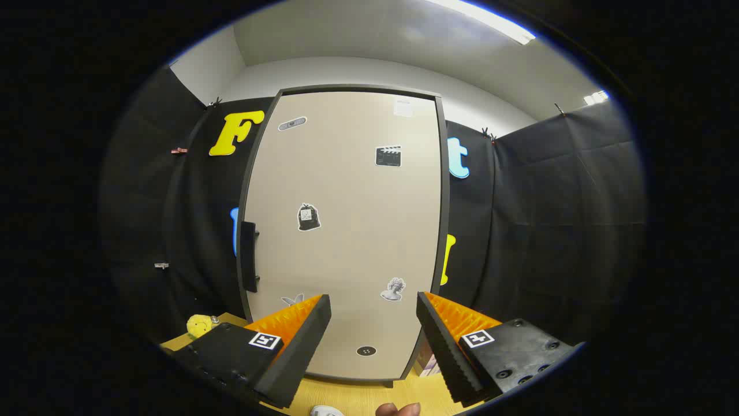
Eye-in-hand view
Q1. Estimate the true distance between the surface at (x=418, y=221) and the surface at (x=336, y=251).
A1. ~0.15 metres

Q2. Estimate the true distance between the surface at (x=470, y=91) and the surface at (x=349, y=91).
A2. ~1.21 metres

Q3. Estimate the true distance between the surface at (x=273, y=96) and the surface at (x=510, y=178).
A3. ~1.36 metres

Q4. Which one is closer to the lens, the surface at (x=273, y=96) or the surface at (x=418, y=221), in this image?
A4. The surface at (x=418, y=221).

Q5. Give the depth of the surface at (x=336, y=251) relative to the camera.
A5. About 0.30 metres.

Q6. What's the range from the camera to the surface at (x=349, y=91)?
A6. I'd estimate 0.31 metres.

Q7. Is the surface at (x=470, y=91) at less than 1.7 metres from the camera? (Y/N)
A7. Y

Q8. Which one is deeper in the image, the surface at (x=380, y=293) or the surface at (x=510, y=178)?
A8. The surface at (x=510, y=178) is further away.

